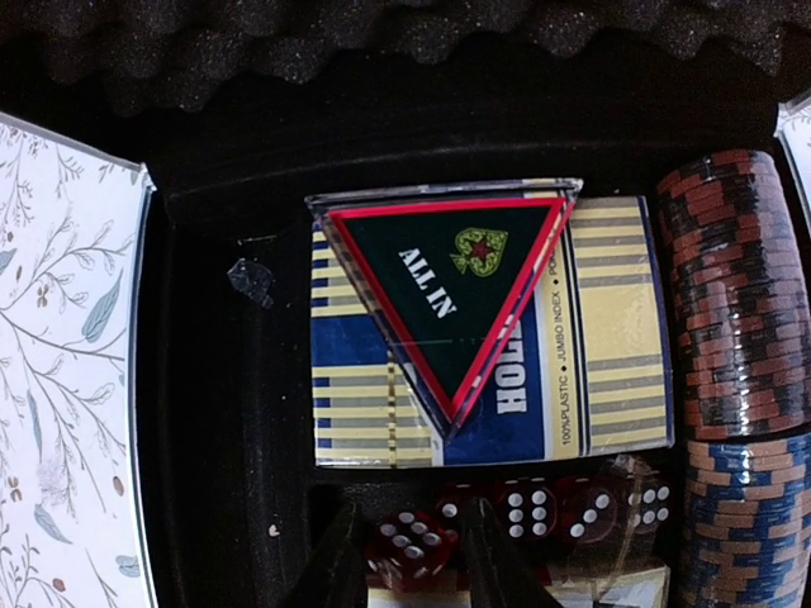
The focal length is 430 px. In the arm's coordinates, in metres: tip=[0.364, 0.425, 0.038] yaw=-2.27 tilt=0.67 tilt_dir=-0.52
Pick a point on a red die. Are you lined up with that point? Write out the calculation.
Red die: pixel (409, 551)
Spot straight below the gripper: (414, 519)
Error right in the image ~ -0.001 m
Error up in the image ~ -0.007 m
Image right, in the arm's axes = (cos(yaw), sin(yaw)) = (cos(-2.27), sin(-2.27)) = (-0.644, -0.765)
Image up, in the arm's axes = (-sin(yaw), cos(yaw)) = (0.765, -0.644)
Move = error right * image right + error up * image up = -0.001 * (-0.644, -0.765) + (-0.007) * (0.765, -0.644) = (-0.005, 0.005) m
New position = tip + move = (0.364, 0.425) + (-0.005, 0.005) = (0.359, 0.430) m
Length of the move = sqrt((-0.005)**2 + 0.005**2) = 0.007 m
Lined up (within 0.02 m)? 0.007 < 0.02, so yes
